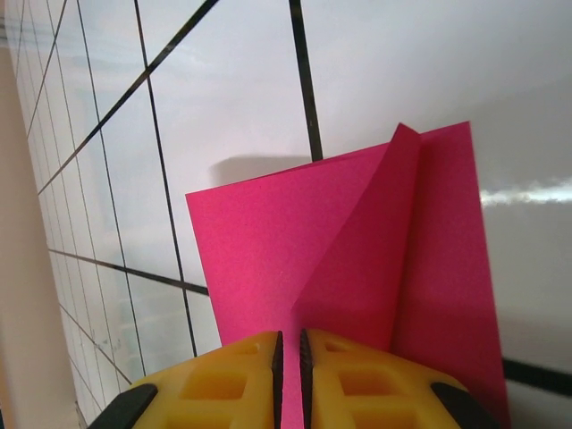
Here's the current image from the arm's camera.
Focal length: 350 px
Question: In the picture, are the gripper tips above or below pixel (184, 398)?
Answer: above

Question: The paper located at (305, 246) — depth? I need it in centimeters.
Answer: about 8.9 centimetres

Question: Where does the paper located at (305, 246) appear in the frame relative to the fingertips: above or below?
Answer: above

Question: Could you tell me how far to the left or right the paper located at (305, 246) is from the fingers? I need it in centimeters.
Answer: right 0.3 centimetres

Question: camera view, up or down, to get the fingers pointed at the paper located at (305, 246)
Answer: up

